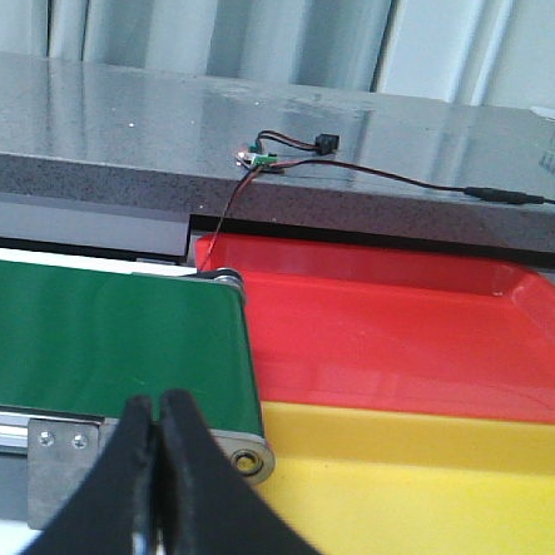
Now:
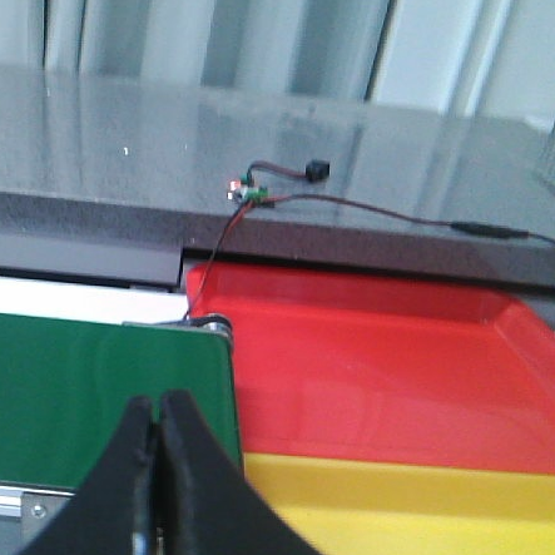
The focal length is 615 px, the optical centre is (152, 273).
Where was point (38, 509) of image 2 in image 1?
[45, 436]
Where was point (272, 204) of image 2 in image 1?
[281, 170]
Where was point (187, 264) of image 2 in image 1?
[194, 234]
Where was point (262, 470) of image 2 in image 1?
[280, 419]
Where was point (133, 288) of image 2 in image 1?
[140, 261]
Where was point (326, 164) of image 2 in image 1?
[336, 137]
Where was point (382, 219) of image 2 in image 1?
[394, 186]
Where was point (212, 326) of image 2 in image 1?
[223, 278]
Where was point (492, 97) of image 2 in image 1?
[499, 87]
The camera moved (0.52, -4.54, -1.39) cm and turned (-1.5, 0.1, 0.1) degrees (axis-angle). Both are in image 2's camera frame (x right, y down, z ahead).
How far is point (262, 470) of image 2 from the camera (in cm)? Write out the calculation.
In image 1: (280, 419)
Lens distortion: small
Without the rotation = (280, 419) rotated by (1.5, -0.1, -0.1) degrees = (278, 402)
Disparity in y = 402 - 470 = -68 px
Pixels from centre = 402 - 273 = 129 px
Depth = (focal length * move down - pixels from centre * move ahead) / disparity = (615 * (-4.54) - 129 * (-1.39)) / (-68) = (-2792.1 - (-179.31)) / (-68) = -2612.79 / (-68) = 38.4 cm
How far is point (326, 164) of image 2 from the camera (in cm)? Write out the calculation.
In image 1: (336, 137)
Lens distortion: small
Without the rotation = (336, 137) rotated by (1.5, -0.1, -0.1) degrees = (336, 120)
Disparity in y = 120 - 164 = -44 px
Pixels from centre = 120 - 273 = -153 px
Depth = (focal length * move down - pixels from centre * move ahead) / disparity = (615 * (-4.54) - (-153) * (-1.39)) / (-44) = (-2792.1 - 212.67) / (-44) = -3004.77 / (-44) = 68.3 cm
